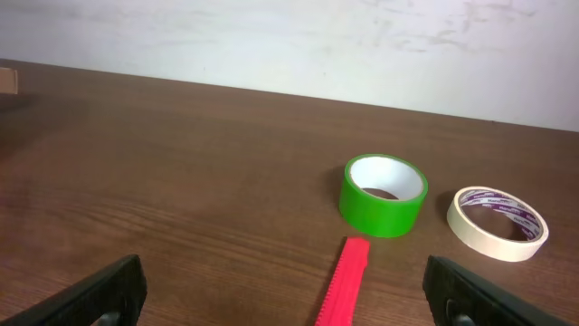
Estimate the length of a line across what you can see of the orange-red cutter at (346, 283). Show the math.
True size ~ 2.6 cm
Endpoints: (331, 279), (359, 287)
Size in pixels = sqrt((359 - 331)**2 + (287 - 279)**2) = 29 px
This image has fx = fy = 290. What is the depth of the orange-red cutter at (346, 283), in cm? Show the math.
Depth = focal length * true size / size in pixels = 290 * 2.6 / 29 = 26.0 cm
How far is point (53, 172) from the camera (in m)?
0.39
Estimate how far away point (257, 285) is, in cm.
26.7
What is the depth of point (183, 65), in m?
0.66
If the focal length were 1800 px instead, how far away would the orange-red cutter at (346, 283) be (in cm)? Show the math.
Depth = focal length * true size / size in pixels = 1800 * 2.6 / 29 = 161.4 cm
